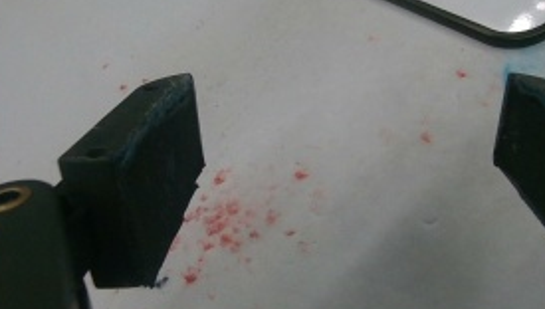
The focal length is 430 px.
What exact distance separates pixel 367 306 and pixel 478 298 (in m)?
0.031

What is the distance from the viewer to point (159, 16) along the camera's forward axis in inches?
9.30

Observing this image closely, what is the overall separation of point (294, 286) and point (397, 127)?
6.4cm

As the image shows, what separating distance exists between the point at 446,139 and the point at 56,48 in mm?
223

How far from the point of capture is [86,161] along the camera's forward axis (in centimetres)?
7.7

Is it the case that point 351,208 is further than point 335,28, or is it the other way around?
point 335,28

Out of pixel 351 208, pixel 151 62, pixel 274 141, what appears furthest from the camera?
pixel 151 62

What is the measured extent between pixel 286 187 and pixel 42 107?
15.0cm

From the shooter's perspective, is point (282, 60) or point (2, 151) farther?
point (2, 151)

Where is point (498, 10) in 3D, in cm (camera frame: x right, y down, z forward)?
(8.5, -5.4, 15.0)

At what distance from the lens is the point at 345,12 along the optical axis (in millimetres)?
185

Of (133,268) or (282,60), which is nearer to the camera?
(133,268)

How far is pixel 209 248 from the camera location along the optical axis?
0.156 metres

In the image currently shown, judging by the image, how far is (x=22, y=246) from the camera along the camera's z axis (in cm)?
6.6

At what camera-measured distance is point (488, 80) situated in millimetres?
143

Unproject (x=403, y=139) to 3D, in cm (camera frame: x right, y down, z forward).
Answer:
(4.6, -0.5, 14.6)

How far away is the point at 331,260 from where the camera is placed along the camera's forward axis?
0.446ft

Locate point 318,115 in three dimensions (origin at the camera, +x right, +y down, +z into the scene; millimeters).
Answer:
(18, -15, 165)

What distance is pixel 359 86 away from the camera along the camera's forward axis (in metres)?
0.164

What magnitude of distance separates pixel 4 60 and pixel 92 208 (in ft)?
0.788

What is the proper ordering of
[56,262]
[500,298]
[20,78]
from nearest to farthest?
1. [56,262]
2. [500,298]
3. [20,78]

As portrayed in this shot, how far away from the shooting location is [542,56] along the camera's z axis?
139 mm

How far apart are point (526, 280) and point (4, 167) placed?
8.87 inches
